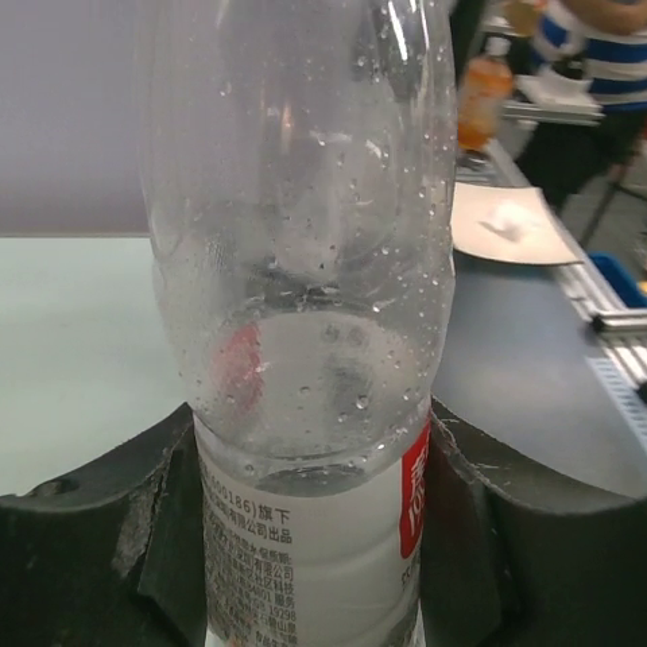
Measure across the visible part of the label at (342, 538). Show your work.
Real span ≈ 4.1 cm
Edges: (205, 544), (421, 535)
Span in the image = sqrt((421 - 205)^2 + (544 - 535)^2) = 216 px
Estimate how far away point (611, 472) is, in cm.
59.7
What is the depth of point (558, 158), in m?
1.362
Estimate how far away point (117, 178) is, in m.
0.753
